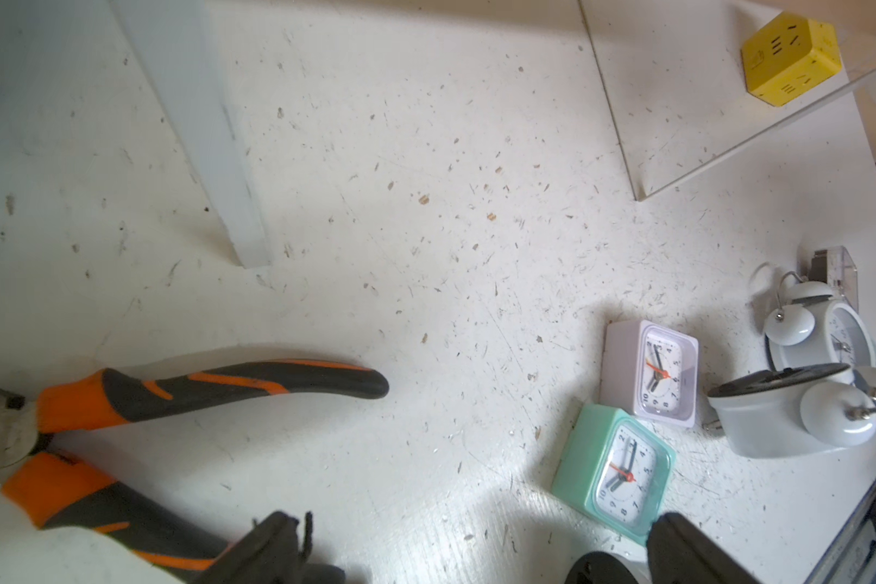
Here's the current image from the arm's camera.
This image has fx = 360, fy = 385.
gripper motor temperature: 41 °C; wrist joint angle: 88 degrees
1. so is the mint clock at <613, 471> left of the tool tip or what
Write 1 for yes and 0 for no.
0
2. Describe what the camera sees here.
A scuffed white surface holds a tool with orange and black handles on the left and a group of small clocks on the right, including a mint one and a pale lavender one. A yellow cube with slots sits near the top right corner, and dark gripper parts show along the bottom edge.
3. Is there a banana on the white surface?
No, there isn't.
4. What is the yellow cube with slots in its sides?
A power socket cube.
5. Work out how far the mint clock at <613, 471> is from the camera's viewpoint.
Close to 0.210 m.
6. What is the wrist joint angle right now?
The wrist joint angle is 88 degrees.
